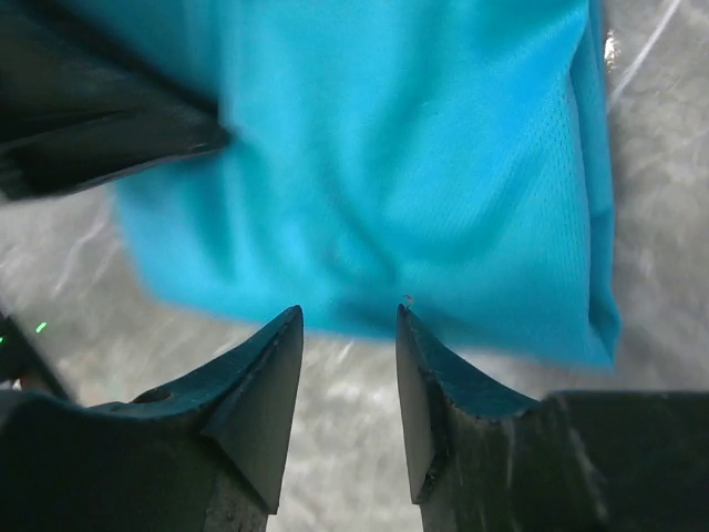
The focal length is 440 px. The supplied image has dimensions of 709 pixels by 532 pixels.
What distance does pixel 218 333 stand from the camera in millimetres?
258

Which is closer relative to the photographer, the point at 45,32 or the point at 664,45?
the point at 664,45

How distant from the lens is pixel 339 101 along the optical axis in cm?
15.7

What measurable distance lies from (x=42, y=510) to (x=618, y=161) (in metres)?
0.140

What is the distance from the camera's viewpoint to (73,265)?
346 millimetres

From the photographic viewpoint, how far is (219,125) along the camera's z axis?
0.604 feet

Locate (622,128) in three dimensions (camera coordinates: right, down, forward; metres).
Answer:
(0.071, -0.037, 0.119)

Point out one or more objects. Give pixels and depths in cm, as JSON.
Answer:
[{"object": "shirt", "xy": [421, 166], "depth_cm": 14.9}]

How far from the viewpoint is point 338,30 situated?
0.481 ft

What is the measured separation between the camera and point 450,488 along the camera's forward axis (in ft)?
0.200

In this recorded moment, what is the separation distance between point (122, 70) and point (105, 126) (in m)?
0.022

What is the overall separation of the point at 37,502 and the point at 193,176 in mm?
190

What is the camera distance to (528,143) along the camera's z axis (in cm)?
12.4

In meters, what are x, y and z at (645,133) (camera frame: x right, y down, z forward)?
(0.076, -0.035, 0.116)

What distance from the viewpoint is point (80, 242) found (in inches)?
12.85

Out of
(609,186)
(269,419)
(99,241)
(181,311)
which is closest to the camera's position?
(269,419)

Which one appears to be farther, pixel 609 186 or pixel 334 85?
pixel 334 85

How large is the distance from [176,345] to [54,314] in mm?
197
